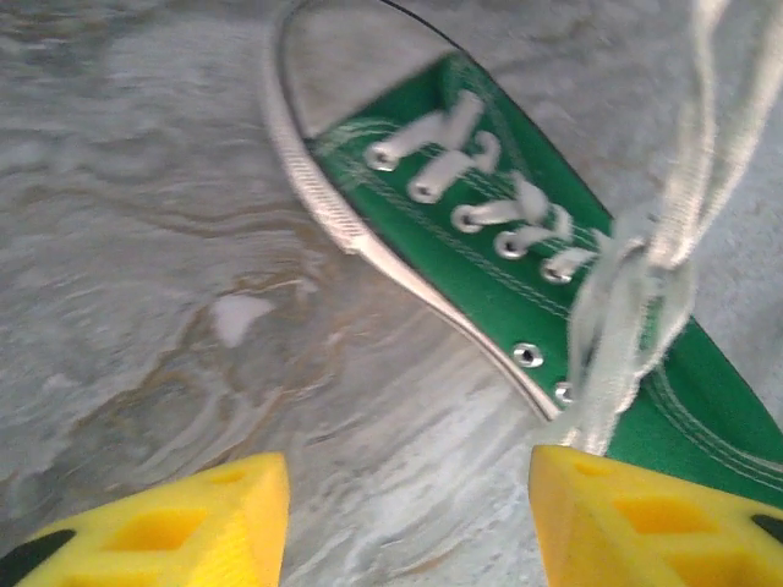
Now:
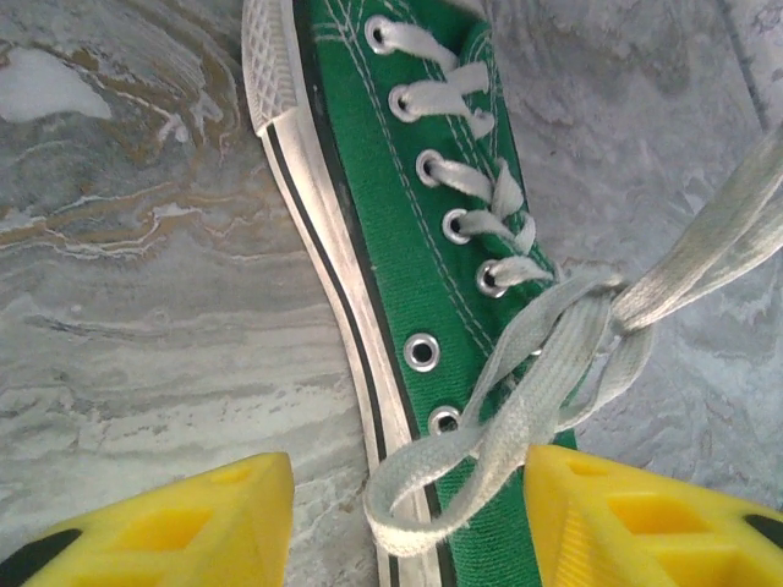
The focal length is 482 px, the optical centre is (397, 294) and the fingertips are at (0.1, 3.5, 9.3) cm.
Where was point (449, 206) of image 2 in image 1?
[496, 234]
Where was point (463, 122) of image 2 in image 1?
[472, 171]
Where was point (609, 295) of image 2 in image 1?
[639, 254]
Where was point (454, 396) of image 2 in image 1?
[563, 374]
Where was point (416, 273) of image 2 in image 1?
[496, 303]
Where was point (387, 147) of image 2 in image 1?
[432, 230]
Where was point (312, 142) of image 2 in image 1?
[386, 250]
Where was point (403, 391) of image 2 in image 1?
[530, 380]
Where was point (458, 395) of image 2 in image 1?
[565, 372]
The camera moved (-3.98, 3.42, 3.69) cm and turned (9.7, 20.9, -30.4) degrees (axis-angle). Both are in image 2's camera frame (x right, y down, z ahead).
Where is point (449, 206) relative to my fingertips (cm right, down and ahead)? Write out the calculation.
Match in image 1: (496, 234)
Lens distortion: small
Without the rotation = (496, 234) rotated by (-9.7, -20.9, 30.4) degrees = (321, 325)
Disparity in x = 321 - 449 = -128 px
Pixels from centre = 321 - 397 = -76 px
Depth = (focal length * move right - pixels from centre * move ahead) / disparity = (482 * (-3.98) - (-76) * 3.69) / (-128) = (-1918.36 - (-280.44)) / (-128) = -1637.92 / (-128) = 12.8 cm
Right of the camera = (x - centre x) * depth / focal length = (449 - 397) * 12.8 / 482 = 1.4 cm
Down from the camera = (y - centre y) * depth / focal length = (206 - 294) * 12.8 / 482 = -2.3 cm
From the fingertips = (right, down, depth) - fingertips = (1.4, -2.3, 12.8) - (0.1, 3.5, 9.3) = (1.3, -5.8, 3.5) cm
Between the fingers? no
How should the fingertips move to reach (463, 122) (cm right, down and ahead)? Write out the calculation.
Match in image 1: (472, 171)
Lens distortion: small
Without the rotation = (472, 171) rotated by (-9.7, -20.9, 30.4) degrees = (332, 260)
Disparity in y = 260 - 122 = 138 px
Pixels from centre = 260 - 294 = -34 px
Depth = (focal length * move down - pixels from centre * move ahead) / disparity = (482 * 3.42 - (-34) * 3.69) / 138 = (1648.44 - (-125.46)) / 138 = 1773.9 / 138 = 12.9 cm
Right of the camera = (x - centre x) * depth / focal length = (463 - 397) * 12.9 / 482 = 1.8 cm
Down from the camera = (y - centre y) * depth / focal length = (122 - 294) * 12.9 / 482 = -4.6 cm
From the fingertips = (right, down, depth) - fingertips = (1.8, -4.6, 12.9) - (0.1, 3.5, 9.3) = (1.7, -8.1, 3.6) cm
Between the fingers? no
